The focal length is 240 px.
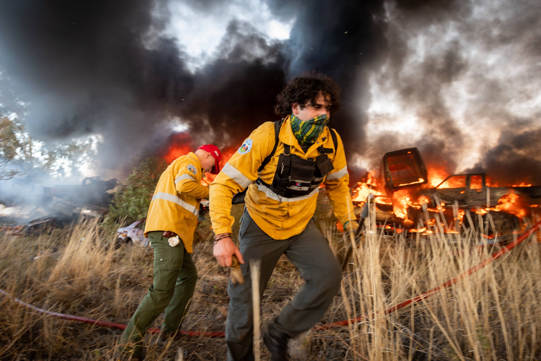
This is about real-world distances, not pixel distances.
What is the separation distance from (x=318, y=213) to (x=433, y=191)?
3182mm

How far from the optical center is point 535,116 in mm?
8930

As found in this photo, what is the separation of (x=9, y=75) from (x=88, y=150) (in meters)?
3.38

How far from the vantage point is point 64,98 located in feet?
32.2

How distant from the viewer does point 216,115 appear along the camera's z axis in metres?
12.8

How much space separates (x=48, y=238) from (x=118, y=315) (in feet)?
14.1

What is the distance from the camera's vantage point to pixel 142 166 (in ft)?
19.2

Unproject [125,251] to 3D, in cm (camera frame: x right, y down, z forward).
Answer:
(-266, 131, 448)

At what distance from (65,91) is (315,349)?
12.7 metres

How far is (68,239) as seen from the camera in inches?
206

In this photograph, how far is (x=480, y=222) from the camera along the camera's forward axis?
3.14m

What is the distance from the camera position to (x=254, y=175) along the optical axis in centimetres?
173

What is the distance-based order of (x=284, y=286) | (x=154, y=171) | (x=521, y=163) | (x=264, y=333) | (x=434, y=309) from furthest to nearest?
(x=521, y=163)
(x=154, y=171)
(x=284, y=286)
(x=434, y=309)
(x=264, y=333)

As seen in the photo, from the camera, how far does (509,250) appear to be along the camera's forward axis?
2.65 metres

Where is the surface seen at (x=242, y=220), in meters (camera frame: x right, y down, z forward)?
(-0.23, 0.34, 2.05)

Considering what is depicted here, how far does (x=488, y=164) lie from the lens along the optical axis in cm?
966

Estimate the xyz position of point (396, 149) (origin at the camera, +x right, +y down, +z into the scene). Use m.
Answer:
(5.18, -1.26, 10.07)

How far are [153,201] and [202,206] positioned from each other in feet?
2.03

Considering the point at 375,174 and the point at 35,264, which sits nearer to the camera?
the point at 35,264

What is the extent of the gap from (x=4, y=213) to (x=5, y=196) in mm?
671

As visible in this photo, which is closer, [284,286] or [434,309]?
[434,309]

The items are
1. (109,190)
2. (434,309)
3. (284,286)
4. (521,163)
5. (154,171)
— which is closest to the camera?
(434,309)
